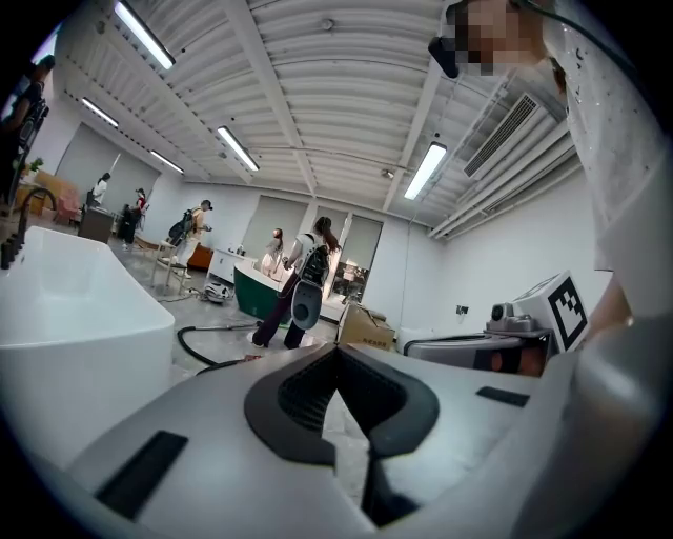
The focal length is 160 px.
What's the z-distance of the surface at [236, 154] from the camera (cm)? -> 279 cm.
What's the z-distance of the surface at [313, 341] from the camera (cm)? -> 212 cm.
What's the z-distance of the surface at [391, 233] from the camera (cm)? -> 353 cm.
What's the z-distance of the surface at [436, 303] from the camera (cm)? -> 294 cm.
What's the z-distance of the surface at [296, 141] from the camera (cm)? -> 215 cm.
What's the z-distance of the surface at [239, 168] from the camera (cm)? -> 320 cm.
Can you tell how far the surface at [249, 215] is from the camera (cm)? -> 394 cm.
